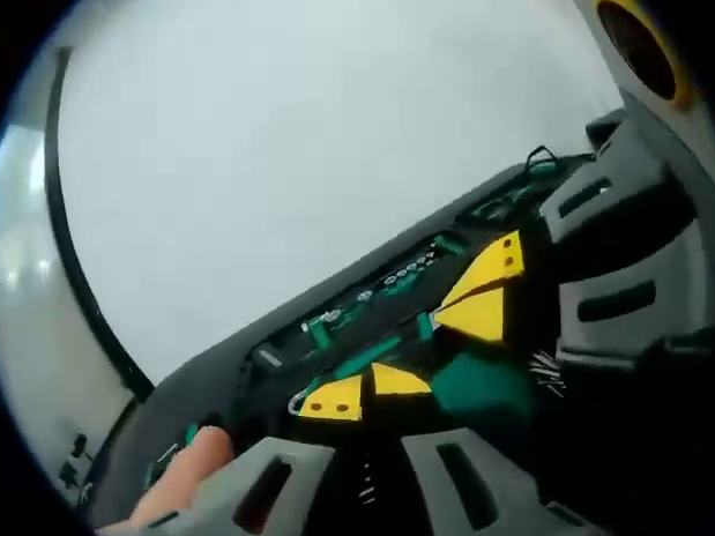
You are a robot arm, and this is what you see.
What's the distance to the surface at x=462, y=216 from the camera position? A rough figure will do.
I'd estimate 12 inches.

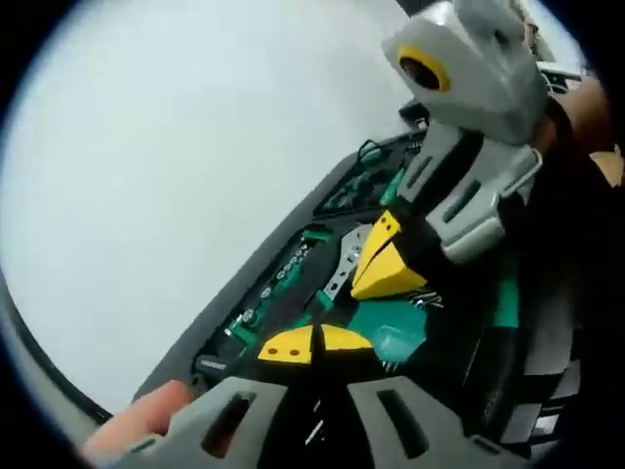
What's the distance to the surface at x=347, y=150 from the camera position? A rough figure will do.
I'd estimate 29 inches.

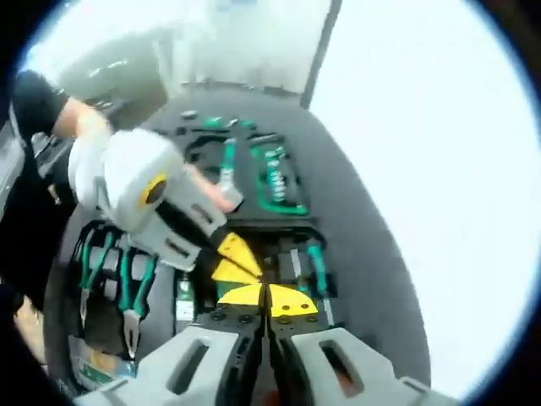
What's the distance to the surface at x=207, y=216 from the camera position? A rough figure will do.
I'd estimate 7 inches.

